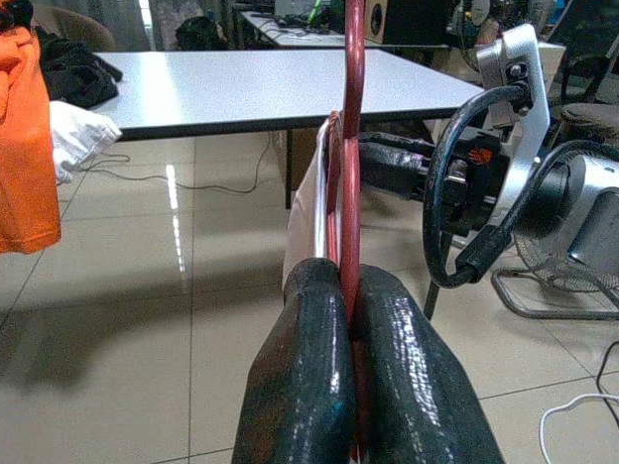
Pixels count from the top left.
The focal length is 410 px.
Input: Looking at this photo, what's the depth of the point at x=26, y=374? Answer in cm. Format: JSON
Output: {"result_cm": 100.3}
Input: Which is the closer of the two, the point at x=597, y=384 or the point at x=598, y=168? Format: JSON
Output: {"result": "point at x=598, y=168"}
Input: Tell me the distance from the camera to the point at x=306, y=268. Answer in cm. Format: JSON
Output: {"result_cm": 8.3}
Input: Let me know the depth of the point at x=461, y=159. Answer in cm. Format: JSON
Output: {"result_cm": 20.7}
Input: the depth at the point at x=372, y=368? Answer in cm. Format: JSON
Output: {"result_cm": 6.4}
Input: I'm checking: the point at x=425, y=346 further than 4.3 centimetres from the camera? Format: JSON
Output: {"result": true}
